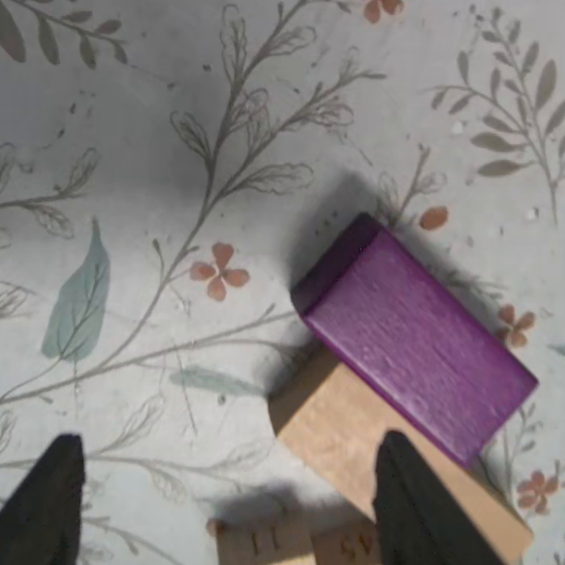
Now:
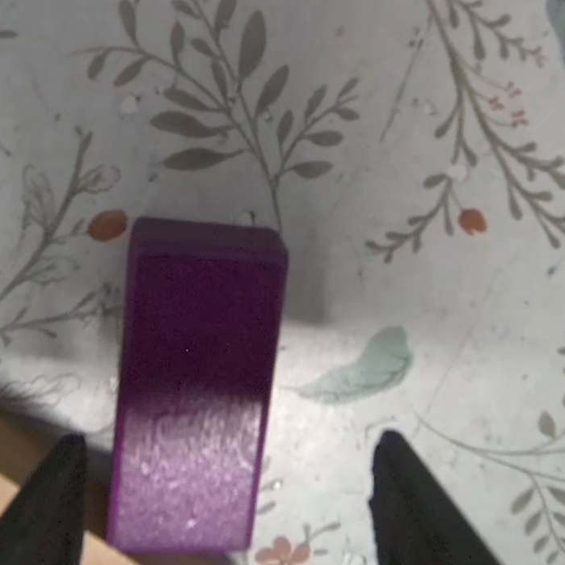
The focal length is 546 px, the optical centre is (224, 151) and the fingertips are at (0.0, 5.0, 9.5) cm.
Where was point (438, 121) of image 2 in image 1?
out of view
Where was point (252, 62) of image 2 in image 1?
[545, 97]
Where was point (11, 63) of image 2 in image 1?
[380, 97]
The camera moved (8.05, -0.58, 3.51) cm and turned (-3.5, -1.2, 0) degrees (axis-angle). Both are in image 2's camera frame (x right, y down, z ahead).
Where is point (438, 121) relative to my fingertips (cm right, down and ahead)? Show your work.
In image 1: out of view, so can't triangulate
Depth ~ 10.8 cm
Right of the camera = (x - centre x) * depth / focal length = (438 - 224) * 10.8 / 546 = 4.2 cm
Down from the camera = (y - centre y) * depth / focal length = (121 - 151) * 10.8 / 546 = -0.6 cm
From the fingertips = (right, down, depth) - fingertips = (4.2, -0.6, 10.8) - (0.0, 5.0, 9.5) = (4.2, -5.6, 1.3) cm
Between the fingers? no
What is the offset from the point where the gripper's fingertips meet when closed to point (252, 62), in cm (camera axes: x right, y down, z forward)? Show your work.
In image 1: (545, 97)
Lens distortion: small
With the camera's turn undone = (545, 97) rotated by (3.5, 1.2, 0) degrees = (563, 62)
Parallax in x = 563 - 252 = 311 px
Pixels from centre = 563 - 224 = 339 px
Depth = (focal length * move right - pixels from centre * move ahead) / parallax = (546 * 8.05 - 339 * 3.51) / 311 = (4395.3 - 1189.89) / 311 = 3205.41 / 311 = 10.3 cm
Right of the camera = (x - centre x) * depth / focal length = (252 - 224) * 10.3 / 546 = 0.5 cm
Down from the camera = (y - centre y) * depth / focal length = (62 - 151) * 10.3 / 546 = -1.7 cm
From the fingertips = (right, down, depth) - fingertips = (0.5, -1.7, 10.3) - (0.0, 5.0, 9.5) = (0.5, -6.7, 0.8) cm
Between the fingers? no
